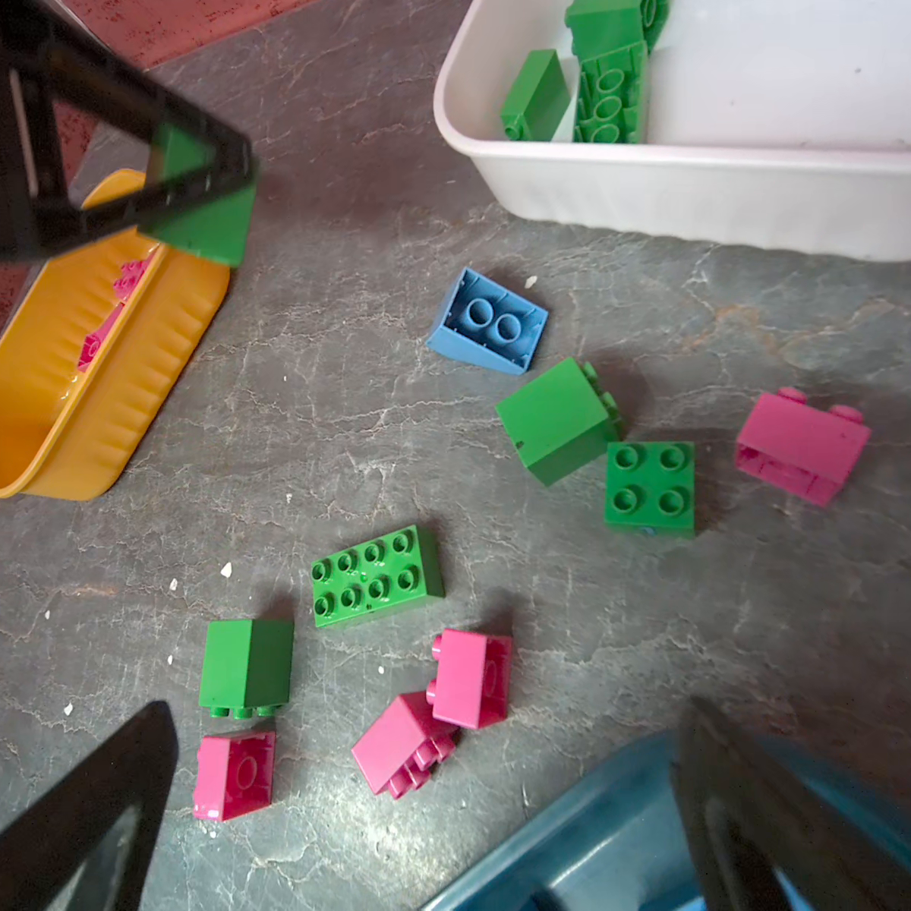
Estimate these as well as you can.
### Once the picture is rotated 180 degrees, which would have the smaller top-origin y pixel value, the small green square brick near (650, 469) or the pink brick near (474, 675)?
the pink brick

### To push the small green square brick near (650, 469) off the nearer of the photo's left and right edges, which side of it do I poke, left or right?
left

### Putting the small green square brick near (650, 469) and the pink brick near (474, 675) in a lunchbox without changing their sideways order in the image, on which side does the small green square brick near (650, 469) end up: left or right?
right

